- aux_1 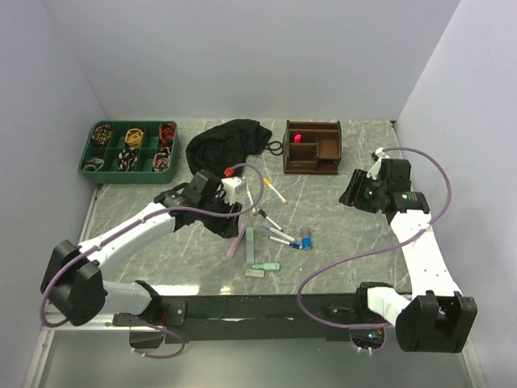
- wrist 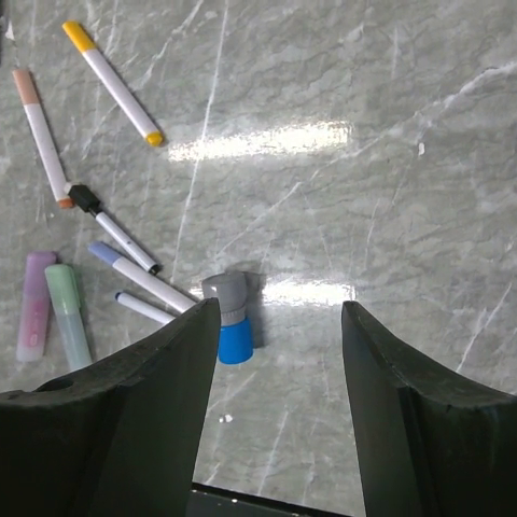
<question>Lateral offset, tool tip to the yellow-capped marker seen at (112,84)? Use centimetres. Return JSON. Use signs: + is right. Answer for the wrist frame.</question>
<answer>{"right_cm": -13.7}</answer>
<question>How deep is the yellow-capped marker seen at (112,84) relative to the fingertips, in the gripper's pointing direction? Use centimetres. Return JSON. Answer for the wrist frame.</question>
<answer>{"value_cm": 22.9}</answer>
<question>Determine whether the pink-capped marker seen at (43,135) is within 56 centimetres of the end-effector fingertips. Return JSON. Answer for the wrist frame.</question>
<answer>{"value": true}</answer>
